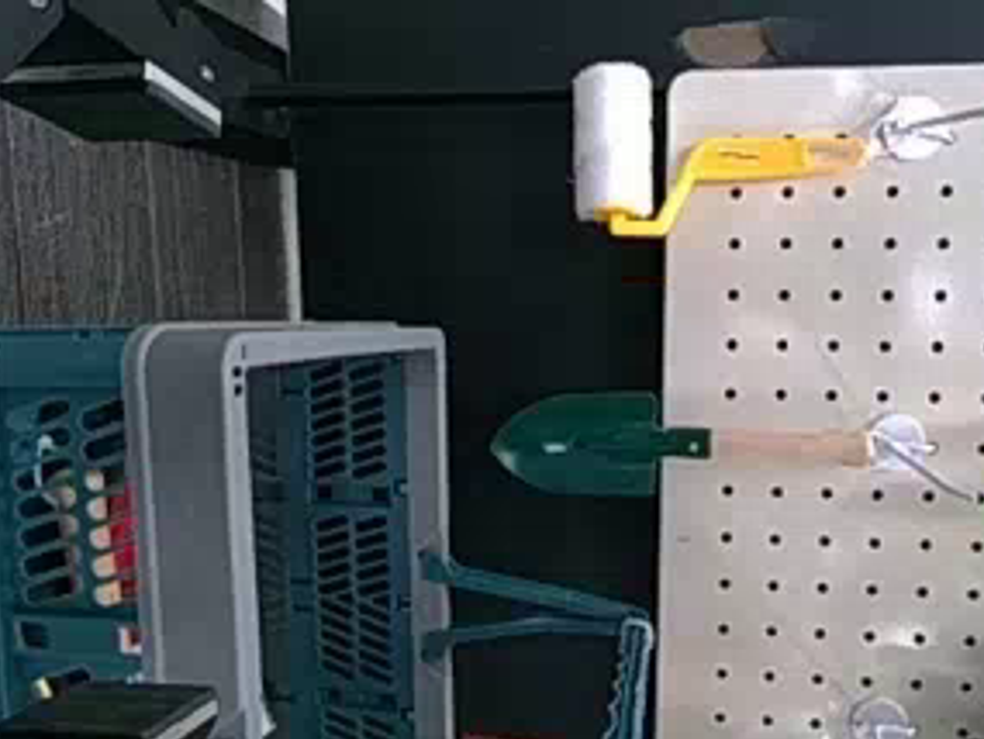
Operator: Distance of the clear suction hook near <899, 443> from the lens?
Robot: 0.430m.
